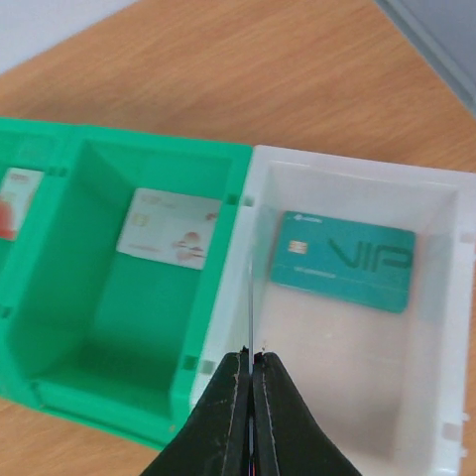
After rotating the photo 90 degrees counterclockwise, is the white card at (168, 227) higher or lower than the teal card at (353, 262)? Lower
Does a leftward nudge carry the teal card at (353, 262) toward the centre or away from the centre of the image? Toward the centre
